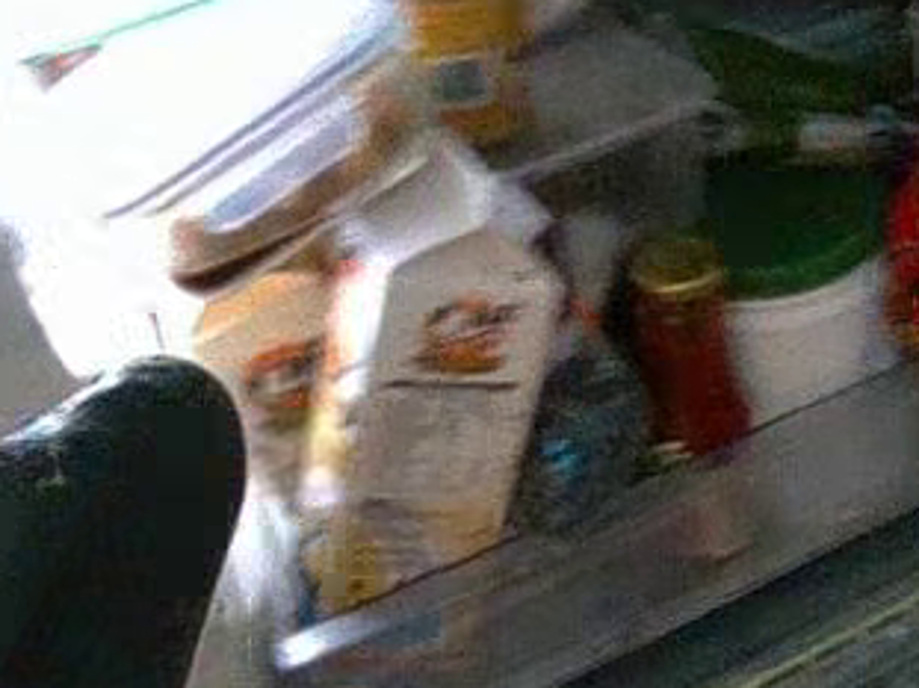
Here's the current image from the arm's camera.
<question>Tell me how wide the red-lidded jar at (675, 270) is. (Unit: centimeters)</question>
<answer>Probably around 3.7 cm.</answer>
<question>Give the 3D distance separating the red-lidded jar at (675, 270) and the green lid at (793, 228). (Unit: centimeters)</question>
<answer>approx 6.3 cm</answer>
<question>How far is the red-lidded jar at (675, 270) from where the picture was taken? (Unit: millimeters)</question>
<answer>The camera is 489 mm from the red-lidded jar at (675, 270).</answer>
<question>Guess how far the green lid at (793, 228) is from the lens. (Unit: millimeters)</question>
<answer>I'd say 515 mm.</answer>
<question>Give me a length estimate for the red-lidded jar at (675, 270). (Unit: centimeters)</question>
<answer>It measures roughly 9.8 cm.</answer>
